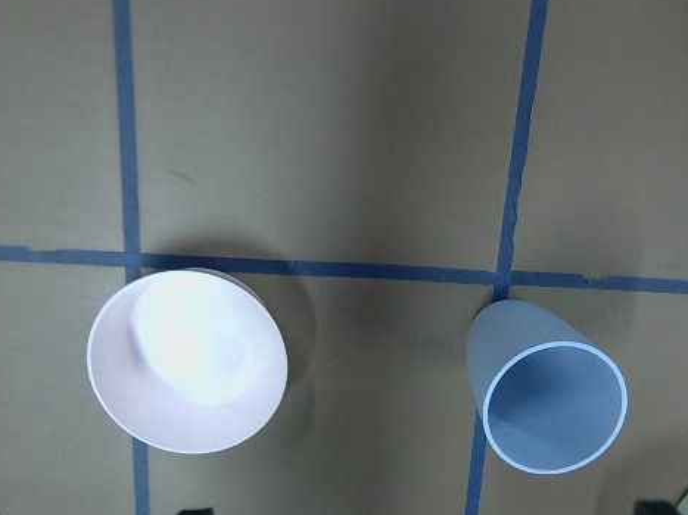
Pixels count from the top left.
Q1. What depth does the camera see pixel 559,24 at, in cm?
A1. 41

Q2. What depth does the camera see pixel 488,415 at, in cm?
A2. 40

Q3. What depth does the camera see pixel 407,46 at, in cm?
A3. 41

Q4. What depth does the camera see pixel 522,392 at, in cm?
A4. 44

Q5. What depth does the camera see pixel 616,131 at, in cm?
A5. 43

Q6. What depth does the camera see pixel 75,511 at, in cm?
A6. 51

